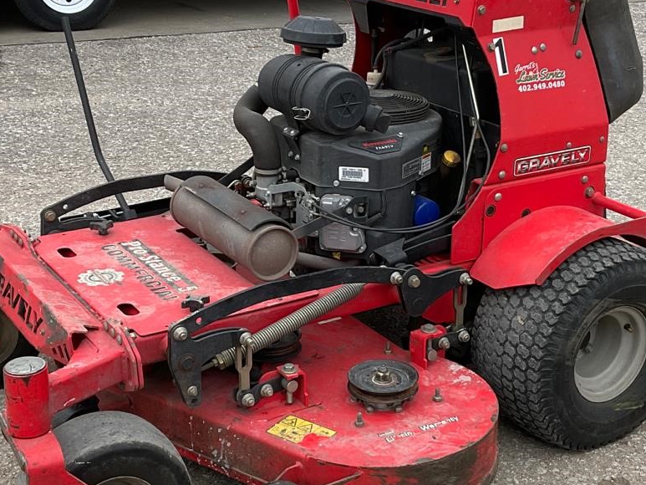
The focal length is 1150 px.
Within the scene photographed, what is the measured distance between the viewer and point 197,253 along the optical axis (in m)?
3.70

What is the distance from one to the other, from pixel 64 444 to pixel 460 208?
1.54 meters

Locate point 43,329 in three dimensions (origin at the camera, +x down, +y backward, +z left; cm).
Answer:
(25, -325, 79)

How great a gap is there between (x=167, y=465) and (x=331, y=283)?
0.75 metres

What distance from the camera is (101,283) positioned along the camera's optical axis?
345 centimetres

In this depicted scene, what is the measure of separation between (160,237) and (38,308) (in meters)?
0.65

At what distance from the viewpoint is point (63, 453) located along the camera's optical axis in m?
2.82

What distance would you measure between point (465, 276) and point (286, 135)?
2.41 ft

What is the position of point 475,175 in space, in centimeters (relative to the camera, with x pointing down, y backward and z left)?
(-23, -383, -51)

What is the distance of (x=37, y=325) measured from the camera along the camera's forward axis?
3311 mm

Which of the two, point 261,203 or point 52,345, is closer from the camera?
point 52,345

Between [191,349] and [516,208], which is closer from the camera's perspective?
[191,349]

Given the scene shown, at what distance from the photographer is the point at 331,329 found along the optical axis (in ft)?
12.4

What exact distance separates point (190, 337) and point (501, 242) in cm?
116

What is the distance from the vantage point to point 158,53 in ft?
30.3

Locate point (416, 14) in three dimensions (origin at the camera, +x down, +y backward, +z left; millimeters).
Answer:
(-811, -4069, -333)

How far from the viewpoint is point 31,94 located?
7935 mm

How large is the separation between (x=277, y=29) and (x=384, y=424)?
7506 mm

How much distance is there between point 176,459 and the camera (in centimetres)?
298

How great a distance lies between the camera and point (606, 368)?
3.79 m
